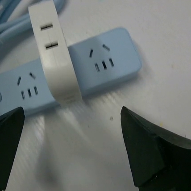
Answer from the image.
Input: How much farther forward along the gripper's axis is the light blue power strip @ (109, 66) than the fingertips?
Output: The light blue power strip @ (109, 66): 0.029m.
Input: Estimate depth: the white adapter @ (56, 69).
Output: Estimated at 0.095m.
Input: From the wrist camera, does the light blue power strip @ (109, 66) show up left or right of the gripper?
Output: Right, judging by the image.
